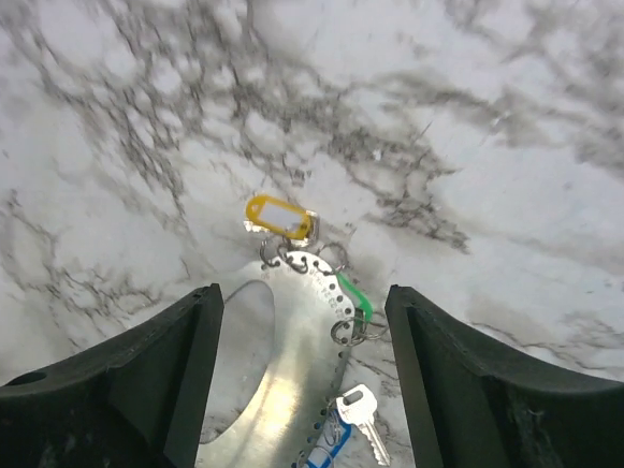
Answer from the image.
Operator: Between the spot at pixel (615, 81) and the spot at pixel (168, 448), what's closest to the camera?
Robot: spot at pixel (168, 448)
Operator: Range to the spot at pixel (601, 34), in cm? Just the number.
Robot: 29.7
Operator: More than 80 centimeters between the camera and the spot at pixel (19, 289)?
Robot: Nope
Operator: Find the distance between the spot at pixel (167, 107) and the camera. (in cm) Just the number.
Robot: 32.4
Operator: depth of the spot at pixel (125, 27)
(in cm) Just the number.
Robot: 34.1
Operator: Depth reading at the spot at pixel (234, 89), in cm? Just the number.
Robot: 32.0
